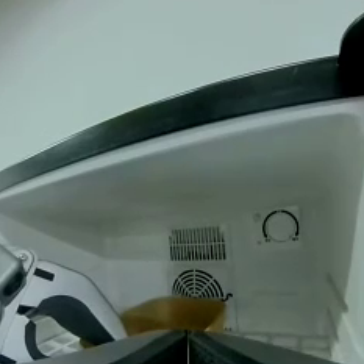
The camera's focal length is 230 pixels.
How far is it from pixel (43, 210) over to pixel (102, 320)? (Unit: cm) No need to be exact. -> about 16 cm
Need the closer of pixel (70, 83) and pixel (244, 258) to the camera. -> pixel (244, 258)
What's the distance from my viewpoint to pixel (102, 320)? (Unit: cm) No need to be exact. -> about 16 cm
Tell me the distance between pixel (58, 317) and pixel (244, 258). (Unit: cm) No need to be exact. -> about 23 cm
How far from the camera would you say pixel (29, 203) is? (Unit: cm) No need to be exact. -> about 23 cm
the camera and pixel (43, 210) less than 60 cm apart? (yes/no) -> yes
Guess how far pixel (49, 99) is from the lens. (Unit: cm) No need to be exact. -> about 87 cm
